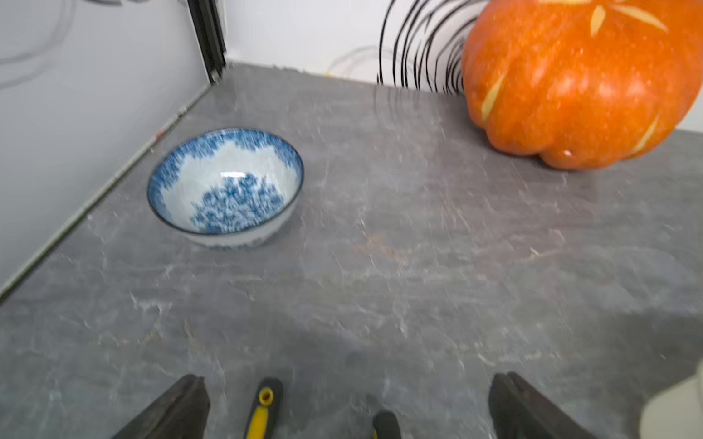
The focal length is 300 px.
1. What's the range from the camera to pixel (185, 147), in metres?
0.259
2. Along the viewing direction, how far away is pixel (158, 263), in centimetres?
25.0
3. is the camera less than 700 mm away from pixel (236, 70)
yes
